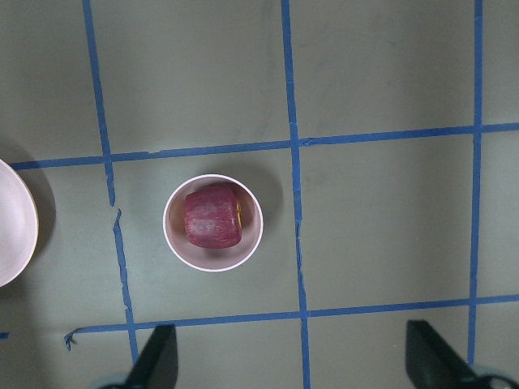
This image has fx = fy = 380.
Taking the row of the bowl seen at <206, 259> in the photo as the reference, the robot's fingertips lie below it.
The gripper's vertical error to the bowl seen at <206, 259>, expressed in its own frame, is 5.5 cm down.
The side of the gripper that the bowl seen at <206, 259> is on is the left.
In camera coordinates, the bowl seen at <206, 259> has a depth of 47.2 cm.
